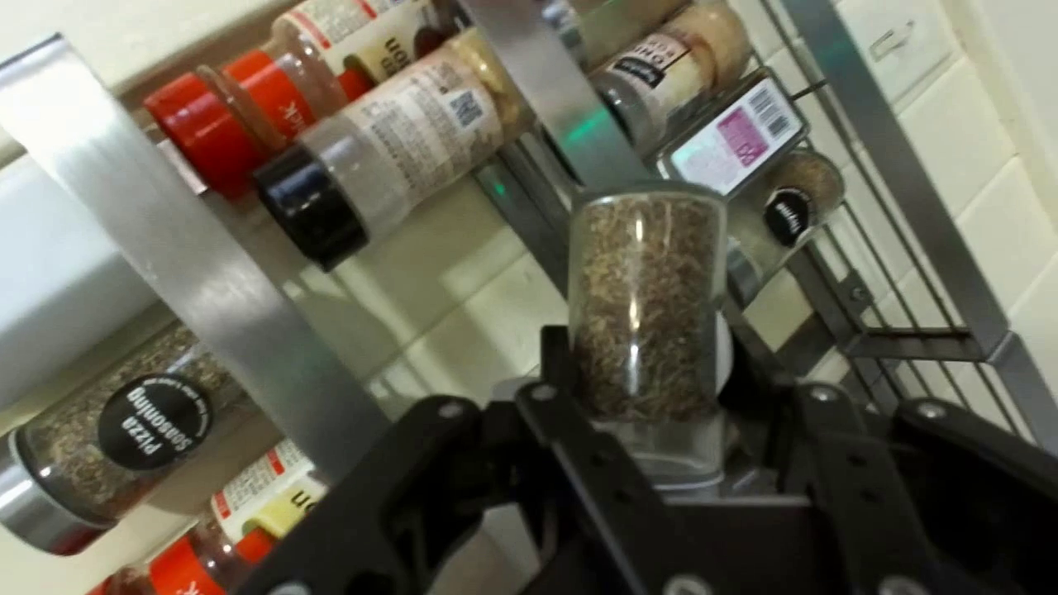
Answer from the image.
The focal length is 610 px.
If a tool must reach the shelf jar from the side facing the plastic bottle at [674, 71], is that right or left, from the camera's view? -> Right.
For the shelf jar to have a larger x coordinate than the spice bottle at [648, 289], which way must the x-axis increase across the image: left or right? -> Left.
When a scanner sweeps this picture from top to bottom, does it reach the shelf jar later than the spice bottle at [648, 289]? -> Yes.
